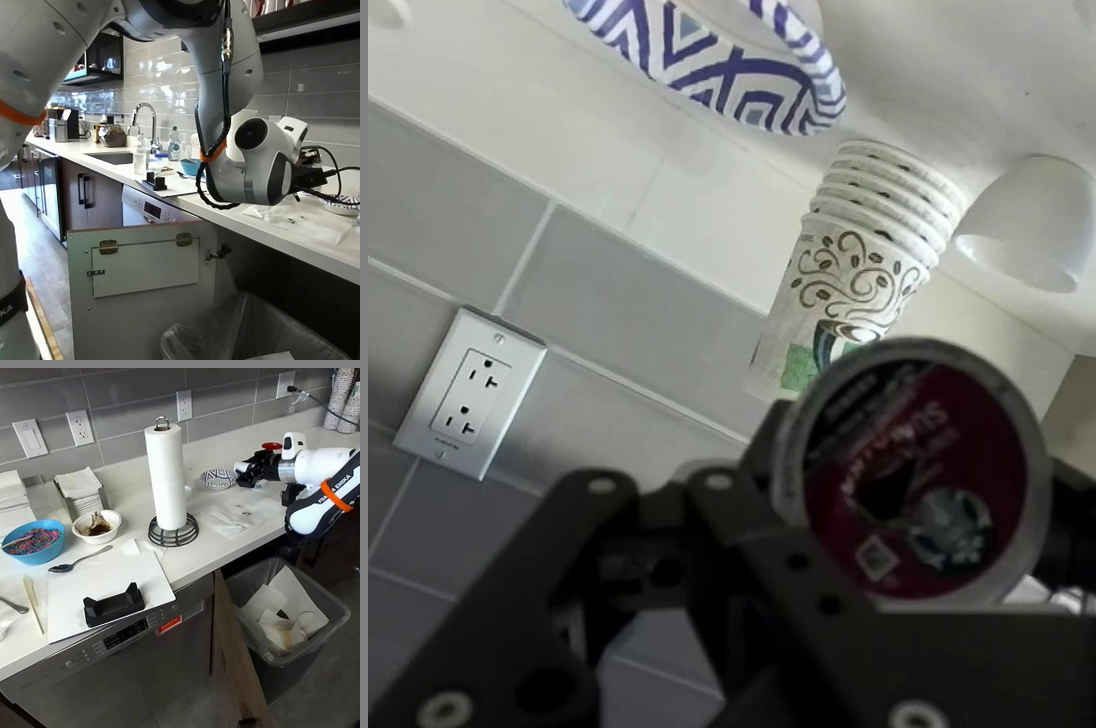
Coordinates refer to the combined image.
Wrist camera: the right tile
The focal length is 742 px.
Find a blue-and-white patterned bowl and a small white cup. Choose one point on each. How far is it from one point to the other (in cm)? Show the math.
Blue-and-white patterned bowl: at (734, 76), depth ≈ 38.0 cm
Small white cup: at (1034, 218), depth ≈ 33.5 cm
Gap in the image plane ≈ 15.8 cm
Depth gap = 38.0 − 33.5 = 4.5 cm
Straight-line distance = √(gap in the image plane² + depth gap²) = √(15.8² + 4.5²) = 16.4 cm
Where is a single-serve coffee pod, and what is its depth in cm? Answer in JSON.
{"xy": [918, 474], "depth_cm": 14.3}
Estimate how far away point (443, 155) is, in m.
0.53
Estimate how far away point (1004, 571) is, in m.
0.13
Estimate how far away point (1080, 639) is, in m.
0.09
